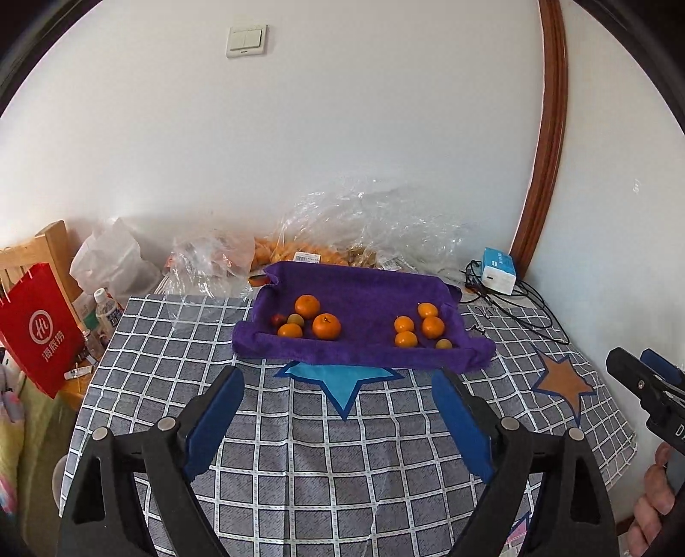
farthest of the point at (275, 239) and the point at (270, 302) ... point at (275, 239)
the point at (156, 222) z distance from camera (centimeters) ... 55
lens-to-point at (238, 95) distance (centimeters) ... 41
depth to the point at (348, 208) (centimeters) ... 56
